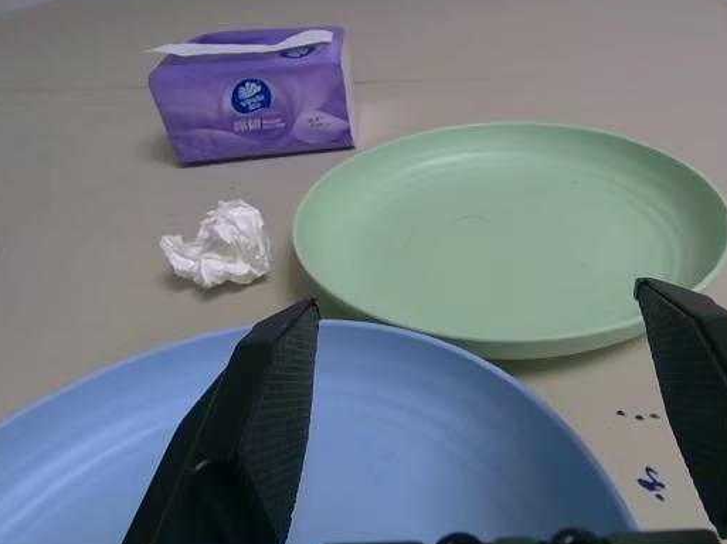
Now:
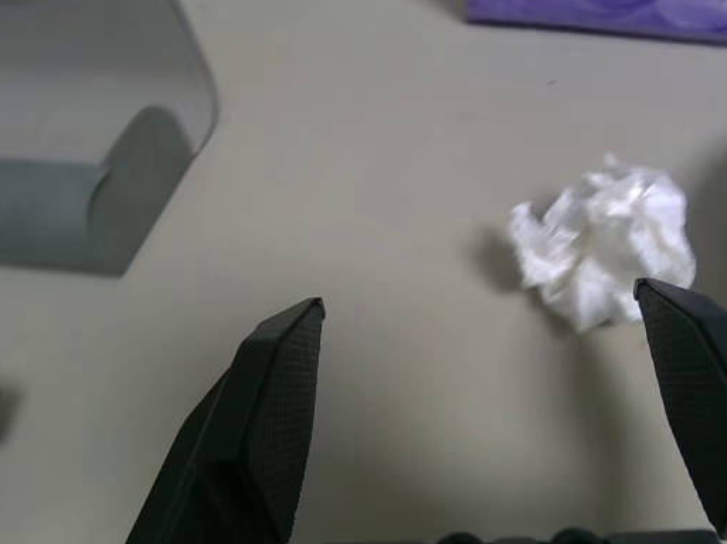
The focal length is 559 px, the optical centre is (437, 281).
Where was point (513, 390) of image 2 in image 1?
[176, 330]
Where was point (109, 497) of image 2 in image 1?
out of view
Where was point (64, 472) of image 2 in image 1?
out of view
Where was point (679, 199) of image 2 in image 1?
[254, 211]
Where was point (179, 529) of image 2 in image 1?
on the gripper
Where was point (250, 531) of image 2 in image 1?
on the gripper
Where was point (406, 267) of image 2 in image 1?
[116, 291]
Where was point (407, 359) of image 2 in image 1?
[111, 331]
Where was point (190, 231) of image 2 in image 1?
out of view
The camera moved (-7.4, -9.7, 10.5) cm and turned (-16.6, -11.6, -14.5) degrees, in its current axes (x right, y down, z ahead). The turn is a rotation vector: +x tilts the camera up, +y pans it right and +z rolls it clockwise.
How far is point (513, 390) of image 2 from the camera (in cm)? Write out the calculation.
Same point in image 1: (176, 330)
Lens distortion: small
With the camera's turn undone = (176, 330) rotated by (16.6, 11.6, 14.5) degrees = (314, 119)
Shift in y = 119 - 390 = -271 px
Pixels from centre = 119 - 281 = -162 px
Depth = (focal length × move down - pixels from centre × move ahead) / shift = (559 × (-9.7) - (-162) × 10.5) / (-271) = (-5422.3 - (-1701)) / (-271) = -3721.3 / (-271) = 13.7 cm
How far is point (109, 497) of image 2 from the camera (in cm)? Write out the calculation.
Same point in image 1: out of view, so can't triangulate
Depth by eye ≈ 12.0 cm
